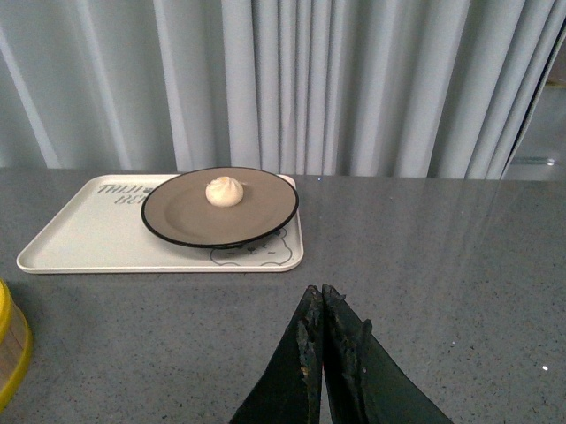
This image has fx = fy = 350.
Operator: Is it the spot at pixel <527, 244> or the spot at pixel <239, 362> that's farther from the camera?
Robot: The spot at pixel <527, 244> is the farther one.
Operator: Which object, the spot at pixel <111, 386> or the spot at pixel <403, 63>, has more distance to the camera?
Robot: Farther: the spot at pixel <403, 63>
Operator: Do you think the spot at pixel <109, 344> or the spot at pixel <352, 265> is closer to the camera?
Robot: Going with the spot at pixel <109, 344>.
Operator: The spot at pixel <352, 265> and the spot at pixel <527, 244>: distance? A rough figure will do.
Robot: My estimate is 0.28 metres.
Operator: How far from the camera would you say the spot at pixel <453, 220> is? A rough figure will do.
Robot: Roughly 0.58 metres from the viewpoint.
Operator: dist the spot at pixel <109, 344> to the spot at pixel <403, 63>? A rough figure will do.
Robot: ~0.61 metres
